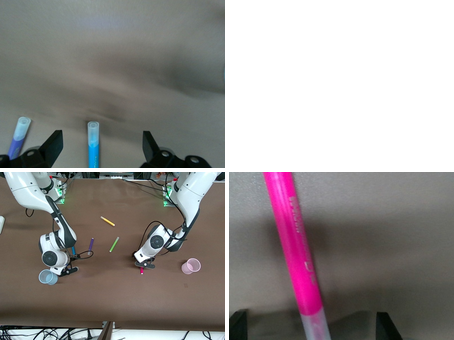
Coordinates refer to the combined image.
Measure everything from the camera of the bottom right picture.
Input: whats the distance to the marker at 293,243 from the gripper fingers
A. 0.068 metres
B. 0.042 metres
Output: A
